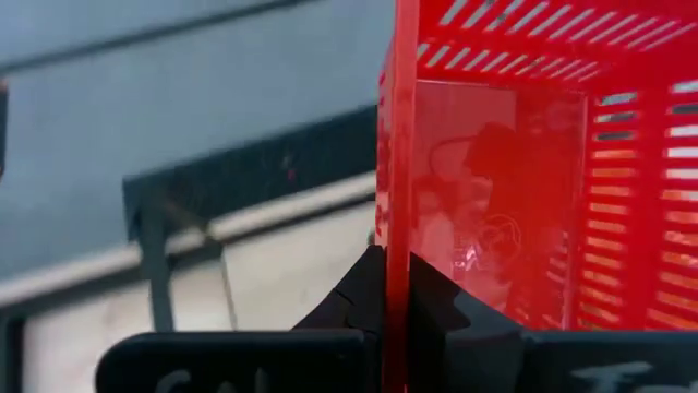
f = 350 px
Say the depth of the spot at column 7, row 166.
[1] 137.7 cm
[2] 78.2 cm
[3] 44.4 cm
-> 1
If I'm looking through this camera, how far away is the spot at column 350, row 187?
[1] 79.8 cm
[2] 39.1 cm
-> 2
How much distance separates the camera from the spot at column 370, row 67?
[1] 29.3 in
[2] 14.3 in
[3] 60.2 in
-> 3
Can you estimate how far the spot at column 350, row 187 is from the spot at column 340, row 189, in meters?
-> 0.011 m
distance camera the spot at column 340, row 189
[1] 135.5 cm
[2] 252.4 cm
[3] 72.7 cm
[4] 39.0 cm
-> 4
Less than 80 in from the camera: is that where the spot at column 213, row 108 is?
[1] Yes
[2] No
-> 1
